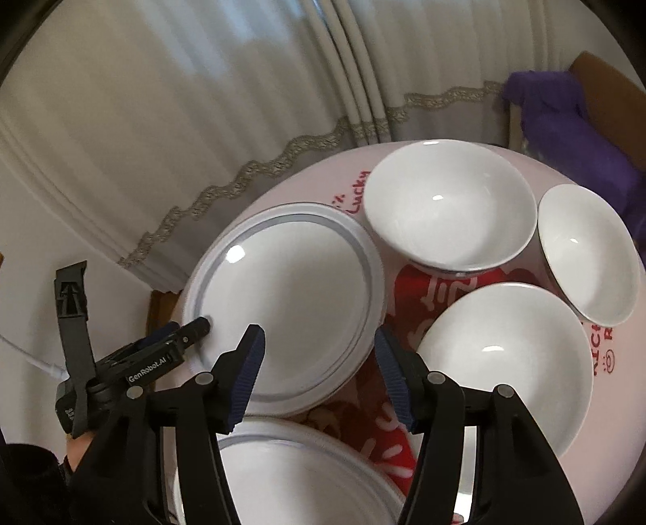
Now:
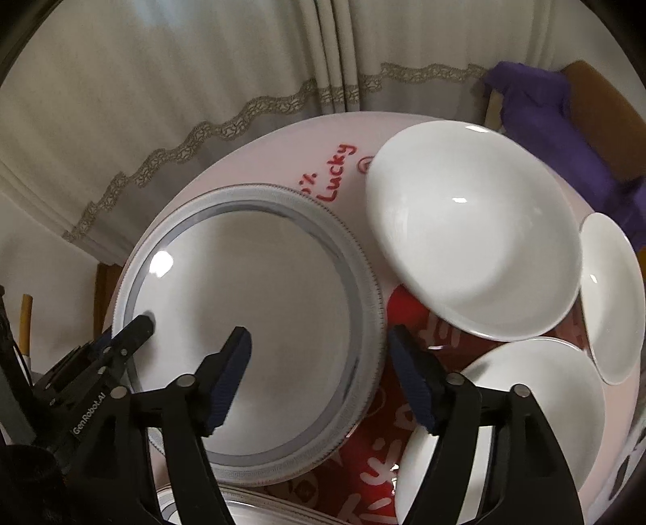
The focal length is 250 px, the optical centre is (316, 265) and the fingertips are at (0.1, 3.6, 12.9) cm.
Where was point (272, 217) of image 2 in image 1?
[313, 225]
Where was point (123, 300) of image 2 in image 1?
[192, 299]
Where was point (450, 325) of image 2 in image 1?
[446, 291]
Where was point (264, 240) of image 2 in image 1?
[306, 240]
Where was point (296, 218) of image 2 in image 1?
[330, 225]
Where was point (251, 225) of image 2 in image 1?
[296, 231]
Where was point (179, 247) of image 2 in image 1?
[238, 254]
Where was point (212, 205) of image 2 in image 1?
[264, 220]
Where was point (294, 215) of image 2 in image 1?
[329, 223]
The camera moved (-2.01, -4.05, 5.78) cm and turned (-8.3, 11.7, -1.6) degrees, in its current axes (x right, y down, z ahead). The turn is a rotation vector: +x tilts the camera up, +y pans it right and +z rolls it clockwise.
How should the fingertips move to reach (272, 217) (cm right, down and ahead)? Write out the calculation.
In image 1: (313, 225)
Lens distortion: small
Corrected for the turn = (313, 225) rotated by (8.3, -11.7, 1.6) degrees = (262, 184)
Shift in y = 184 − 217 = -33 px
Pixels from centre = 184 − 265 = -81 px
Depth = (focal length × move down − pixels from centre × move ahead) / shift = (250 × (-4.05) − (-81) × 5.78) / (-33) = (-1012.5 − (-468.18)) / (-33) = -544.32 / (-33) = 16.5 cm
Right of the camera = (x − centre x) × depth / focal length = (272 − 316) × 16.5 / 250 = -2.9 cm
Down from the camera = (y − centre y) × depth / focal length = (217 − 265) × 16.5 / 250 = -3.2 cm
From the fingertips = (right, down, depth) − fingertips = (-2.9, -3.2, 16.5) − (0.1, 3.6, 12.9) = (-3.0, -6.8, 3.6) cm
Between the fingers? no
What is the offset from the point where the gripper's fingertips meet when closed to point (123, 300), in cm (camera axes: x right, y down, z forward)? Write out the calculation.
In image 1: (192, 299)
Lens distortion: too large to triangulate
Estimated depth ≈ 14.6 cm
Right of the camera ≈ -14.5 cm
Down from the camera ≈ 2.6 cm
From the fingertips = (right, down, depth) − fingertips = (-14.5, 2.6, 14.6) − (0.1, 3.6, 12.9) = (-14.6, -1.0, 1.7) cm
Between the fingers? no
